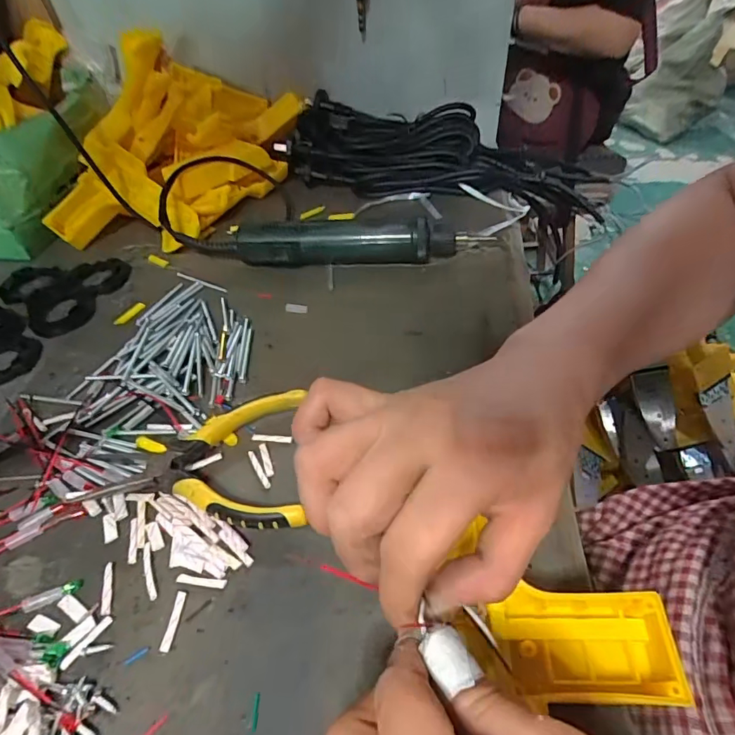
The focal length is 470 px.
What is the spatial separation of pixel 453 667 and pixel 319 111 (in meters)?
0.599

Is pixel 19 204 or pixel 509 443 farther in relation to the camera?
pixel 19 204

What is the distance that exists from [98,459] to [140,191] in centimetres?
33.0

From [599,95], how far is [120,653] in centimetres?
119.3

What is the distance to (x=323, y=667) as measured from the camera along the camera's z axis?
0.747ft

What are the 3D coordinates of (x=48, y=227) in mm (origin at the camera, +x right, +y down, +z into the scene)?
(-339, -149, 504)

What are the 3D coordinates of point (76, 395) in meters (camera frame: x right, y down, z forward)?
(-0.222, 0.021, 0.362)

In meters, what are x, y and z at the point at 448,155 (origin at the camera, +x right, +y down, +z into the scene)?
(0.096, -0.250, 0.560)

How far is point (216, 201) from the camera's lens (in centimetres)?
52.7

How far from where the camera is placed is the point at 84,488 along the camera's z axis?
303mm

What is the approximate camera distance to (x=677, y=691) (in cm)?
19.6

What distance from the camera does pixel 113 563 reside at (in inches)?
10.67

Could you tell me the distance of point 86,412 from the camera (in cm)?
35.2

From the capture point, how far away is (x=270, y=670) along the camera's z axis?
228 mm

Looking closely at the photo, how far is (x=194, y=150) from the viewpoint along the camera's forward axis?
1.835 feet

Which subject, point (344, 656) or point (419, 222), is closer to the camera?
point (344, 656)

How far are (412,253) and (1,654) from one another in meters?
0.396

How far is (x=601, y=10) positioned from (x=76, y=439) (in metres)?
0.970

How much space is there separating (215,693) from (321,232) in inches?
14.22

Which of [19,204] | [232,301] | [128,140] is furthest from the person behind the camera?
[128,140]

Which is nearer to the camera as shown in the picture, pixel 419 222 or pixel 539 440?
pixel 539 440

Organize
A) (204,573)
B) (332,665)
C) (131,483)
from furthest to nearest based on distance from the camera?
(131,483), (204,573), (332,665)

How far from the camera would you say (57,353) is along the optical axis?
1.320 ft
